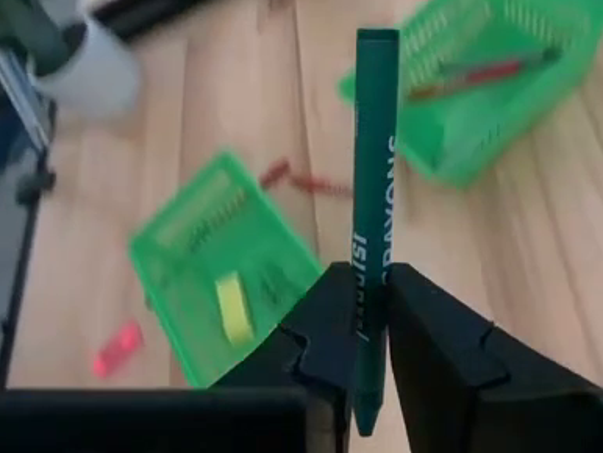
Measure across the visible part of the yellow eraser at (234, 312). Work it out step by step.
True span ~ 5.4 cm
Edges: (226, 277), (241, 344)
Apparent span = sqrt((241 - 226)**2 + (344 - 277)**2) = 69 px
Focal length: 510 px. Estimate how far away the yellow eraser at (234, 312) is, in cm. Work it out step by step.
Distance from the camera = focal length * true span / apparent span = 510 * 5.4 / 69 = 39.9 cm
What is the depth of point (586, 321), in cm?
29.2
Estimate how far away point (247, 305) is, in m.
0.391
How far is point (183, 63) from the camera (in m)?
0.557
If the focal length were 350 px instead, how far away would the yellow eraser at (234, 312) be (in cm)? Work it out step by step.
Distance from the camera = focal length * true span / apparent span = 350 * 5.4 / 69 = 27.4 cm
